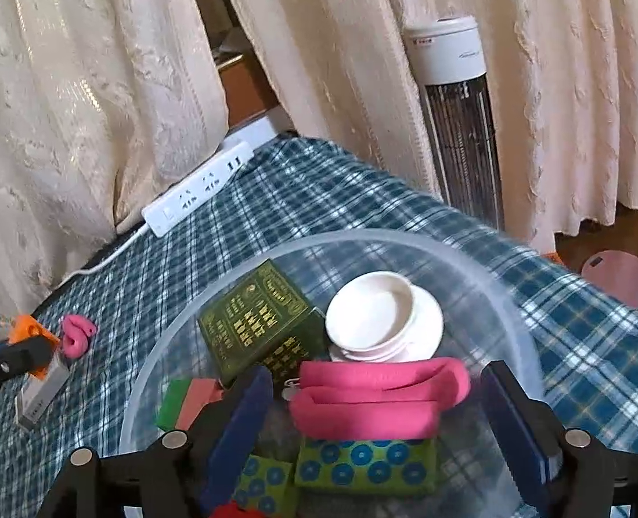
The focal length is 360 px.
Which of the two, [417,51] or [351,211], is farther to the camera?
[417,51]

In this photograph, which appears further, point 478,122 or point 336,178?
point 478,122

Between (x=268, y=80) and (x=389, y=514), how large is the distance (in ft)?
1.820

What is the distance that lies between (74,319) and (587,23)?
1.234 meters

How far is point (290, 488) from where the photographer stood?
136mm

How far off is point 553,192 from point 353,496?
104.7 cm

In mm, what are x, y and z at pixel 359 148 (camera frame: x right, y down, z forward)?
(65, -188, 586)

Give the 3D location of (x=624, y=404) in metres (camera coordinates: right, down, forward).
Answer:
(0.127, 0.063, 0.101)

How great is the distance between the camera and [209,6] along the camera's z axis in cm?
52.8

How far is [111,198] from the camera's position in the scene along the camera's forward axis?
1.639ft

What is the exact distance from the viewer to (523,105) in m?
0.624

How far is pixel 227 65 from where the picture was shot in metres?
0.515

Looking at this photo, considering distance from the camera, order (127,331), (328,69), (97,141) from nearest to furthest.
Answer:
(127,331) < (97,141) < (328,69)

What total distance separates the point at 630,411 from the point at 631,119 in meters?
1.210

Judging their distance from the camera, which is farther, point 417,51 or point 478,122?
point 478,122

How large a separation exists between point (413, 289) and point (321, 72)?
1.568 feet

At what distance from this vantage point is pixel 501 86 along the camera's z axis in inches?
25.02

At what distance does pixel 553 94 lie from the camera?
26.78 inches

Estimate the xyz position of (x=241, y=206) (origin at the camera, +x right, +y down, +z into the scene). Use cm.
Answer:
(-9.5, -6.4, 42.5)

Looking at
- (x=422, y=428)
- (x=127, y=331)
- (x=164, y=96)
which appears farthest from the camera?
(x=164, y=96)

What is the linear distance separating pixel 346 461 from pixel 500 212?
0.656m

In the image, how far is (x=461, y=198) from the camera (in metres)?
0.617

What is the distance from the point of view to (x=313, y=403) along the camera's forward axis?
0.147 m
